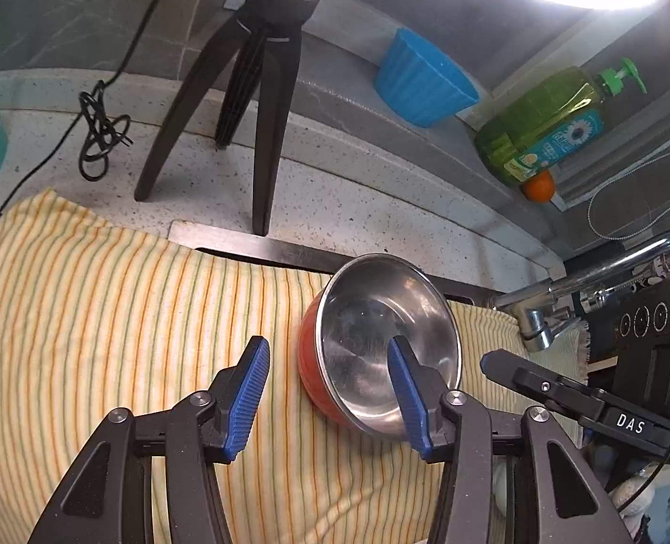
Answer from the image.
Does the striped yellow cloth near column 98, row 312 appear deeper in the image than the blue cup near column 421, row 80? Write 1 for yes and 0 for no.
0
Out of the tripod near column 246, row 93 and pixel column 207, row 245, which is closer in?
The tripod near column 246, row 93
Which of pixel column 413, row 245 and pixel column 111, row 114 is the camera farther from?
Pixel column 413, row 245
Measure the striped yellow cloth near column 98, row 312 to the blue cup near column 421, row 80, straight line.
Roughly 0.303 m
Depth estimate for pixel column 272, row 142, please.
Roughly 0.153 m
